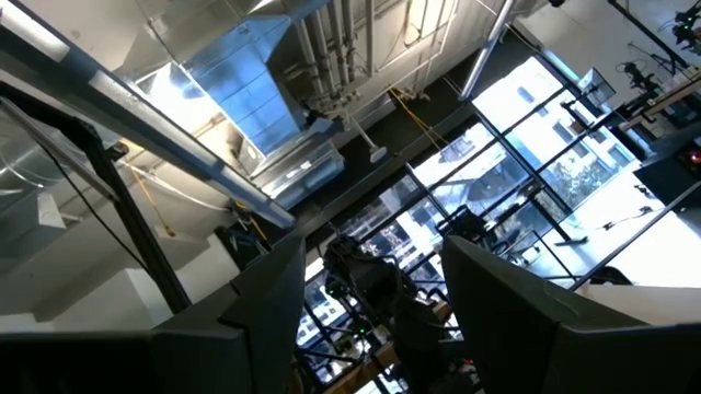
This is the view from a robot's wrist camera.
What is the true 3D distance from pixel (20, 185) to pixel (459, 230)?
The distance from pixel (20, 185) to pixel (459, 230) is 414.6 cm.
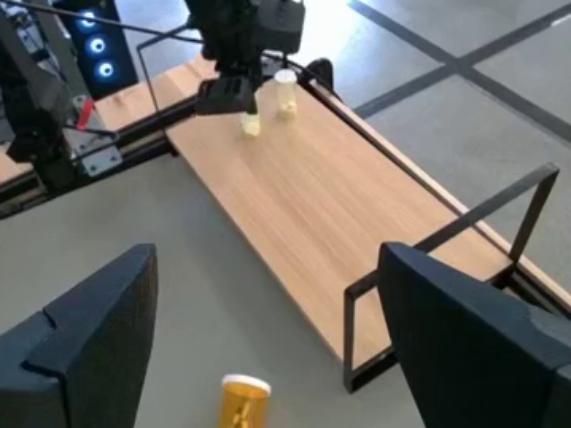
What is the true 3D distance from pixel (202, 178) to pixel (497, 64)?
The distance from pixel (202, 178) to pixel (497, 64) is 182.6 cm.
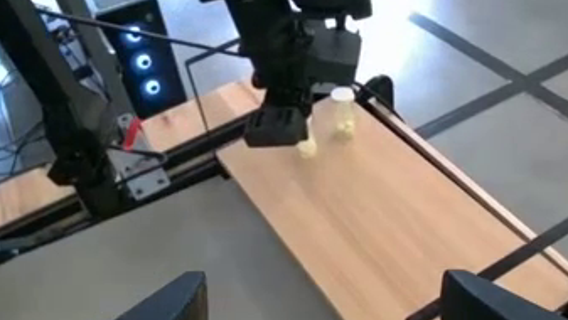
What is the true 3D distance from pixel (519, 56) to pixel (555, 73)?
The distance from pixel (519, 56) to pixel (555, 73) is 17.1 cm.
